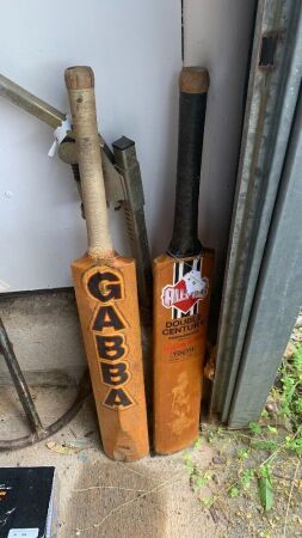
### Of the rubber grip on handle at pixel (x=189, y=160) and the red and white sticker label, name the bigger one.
rubber grip on handle

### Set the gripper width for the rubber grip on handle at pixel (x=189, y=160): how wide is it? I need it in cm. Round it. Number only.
3

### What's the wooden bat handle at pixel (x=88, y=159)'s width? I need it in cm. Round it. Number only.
3

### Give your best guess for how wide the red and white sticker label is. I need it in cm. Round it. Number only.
7

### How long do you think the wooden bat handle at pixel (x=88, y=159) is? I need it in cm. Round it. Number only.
29

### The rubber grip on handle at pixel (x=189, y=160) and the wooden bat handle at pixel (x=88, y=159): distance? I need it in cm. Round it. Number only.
16

